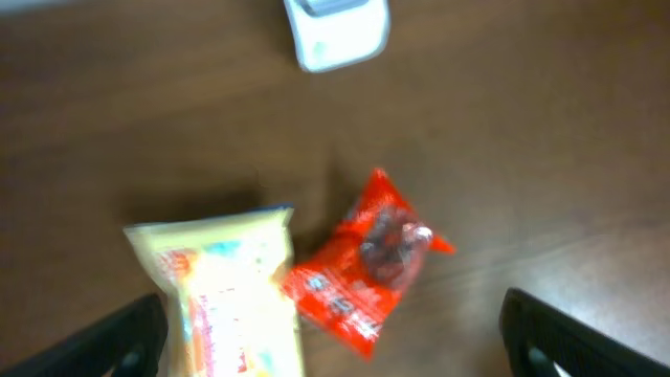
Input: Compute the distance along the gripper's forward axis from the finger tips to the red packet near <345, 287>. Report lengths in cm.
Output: Looks like 16.8 centimetres.
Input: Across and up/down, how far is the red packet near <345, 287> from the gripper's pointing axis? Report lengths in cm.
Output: It's 1.0 centimetres right and 14.5 centimetres down.
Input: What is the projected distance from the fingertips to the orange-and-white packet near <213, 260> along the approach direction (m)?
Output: About 0.163 metres, forward only.
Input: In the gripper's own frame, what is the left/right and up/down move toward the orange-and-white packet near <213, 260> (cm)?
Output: Go 10.5 centimetres left and 11.1 centimetres down.
